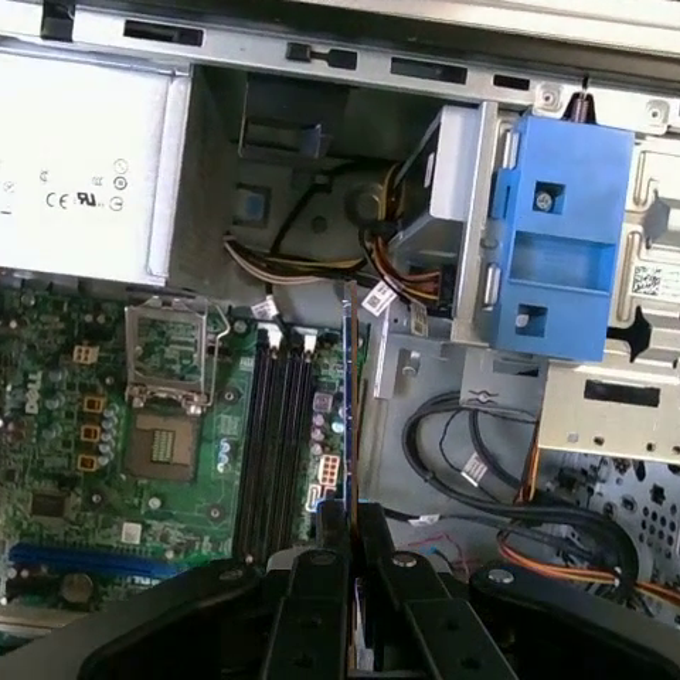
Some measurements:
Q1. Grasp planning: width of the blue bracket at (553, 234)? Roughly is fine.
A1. approx. 44 millimetres

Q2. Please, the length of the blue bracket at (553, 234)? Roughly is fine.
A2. approx. 81 millimetres

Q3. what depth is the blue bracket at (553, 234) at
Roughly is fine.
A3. approx. 194 millimetres

